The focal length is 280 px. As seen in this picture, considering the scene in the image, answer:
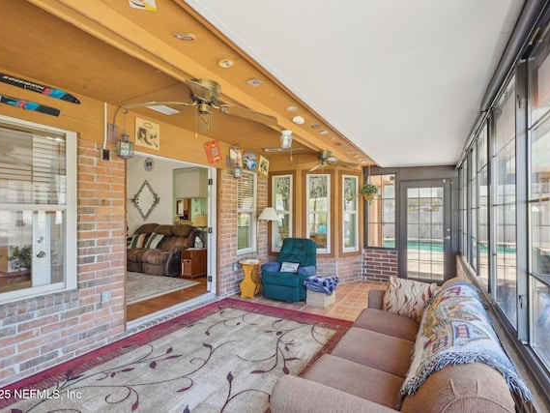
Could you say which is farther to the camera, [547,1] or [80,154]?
[80,154]

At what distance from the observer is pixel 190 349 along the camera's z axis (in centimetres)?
278

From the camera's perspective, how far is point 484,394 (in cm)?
91

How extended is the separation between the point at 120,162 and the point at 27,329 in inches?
65.4

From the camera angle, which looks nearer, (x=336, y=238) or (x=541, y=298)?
(x=541, y=298)

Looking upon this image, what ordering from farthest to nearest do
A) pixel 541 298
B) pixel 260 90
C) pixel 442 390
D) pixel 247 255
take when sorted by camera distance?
pixel 247 255
pixel 260 90
pixel 541 298
pixel 442 390

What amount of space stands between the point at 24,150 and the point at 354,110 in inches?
115

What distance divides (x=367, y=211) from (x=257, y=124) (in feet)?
12.1

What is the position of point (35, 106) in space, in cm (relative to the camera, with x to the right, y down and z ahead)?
(-199, -83, 243)

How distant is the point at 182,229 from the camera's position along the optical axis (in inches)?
250

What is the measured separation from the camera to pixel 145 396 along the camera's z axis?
2.09 m

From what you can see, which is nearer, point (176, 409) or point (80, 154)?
point (176, 409)

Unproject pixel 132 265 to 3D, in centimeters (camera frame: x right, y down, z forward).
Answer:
(-303, 126, 619)

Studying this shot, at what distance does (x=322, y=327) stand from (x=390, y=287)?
1.02 meters

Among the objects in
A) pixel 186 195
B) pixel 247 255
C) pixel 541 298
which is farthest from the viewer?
pixel 186 195

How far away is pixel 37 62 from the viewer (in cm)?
210

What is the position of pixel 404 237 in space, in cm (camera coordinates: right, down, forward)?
(267, 64, 577)

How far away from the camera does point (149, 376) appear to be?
2.33m

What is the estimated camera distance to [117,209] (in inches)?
120

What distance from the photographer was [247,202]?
17.0 feet

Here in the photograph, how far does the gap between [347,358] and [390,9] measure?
6.61 feet

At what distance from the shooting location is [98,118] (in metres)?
2.84

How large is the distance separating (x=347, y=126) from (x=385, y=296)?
1.86 metres
